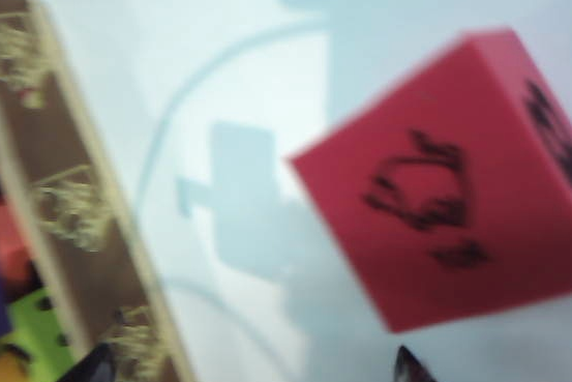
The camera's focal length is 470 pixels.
Operator: how far to strafe and how far to raise or lower to aim at the red block @ (464, 206)
Roughly is fine. Tell me briefly.
Robot: You'd go 4 centimeters to the right and 3 centimeters up.
Operator: Q: lateral offset of the brown-rimmed box @ (62, 216) from the end effector's fingertips. Roughly is fine. Tell me briefly.
Robot: Maybe 10 centimeters to the left.
Operator: how far do I still have to push forward to be even with the brown-rimmed box @ (62, 216)
Roughly is fine. Tell me briefly.
Robot: 11 centimeters.
Operator: How far away from the viewer does the red block @ (464, 206) sit? Roughly is fine. Tell me briefly.
Robot: About 9 centimeters from the camera.
